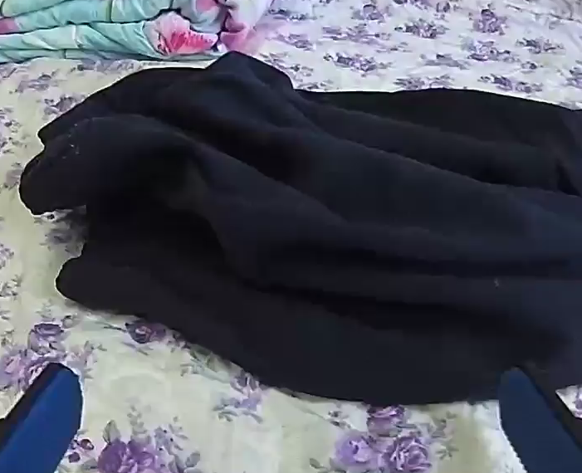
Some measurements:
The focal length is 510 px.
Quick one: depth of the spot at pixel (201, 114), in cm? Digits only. 27.7
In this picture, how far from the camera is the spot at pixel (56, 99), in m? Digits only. 0.419
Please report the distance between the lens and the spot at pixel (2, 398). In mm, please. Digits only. 199
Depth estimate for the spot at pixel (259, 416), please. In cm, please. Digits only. 20.4
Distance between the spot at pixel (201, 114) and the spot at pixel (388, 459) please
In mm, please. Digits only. 199
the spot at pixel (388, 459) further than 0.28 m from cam no
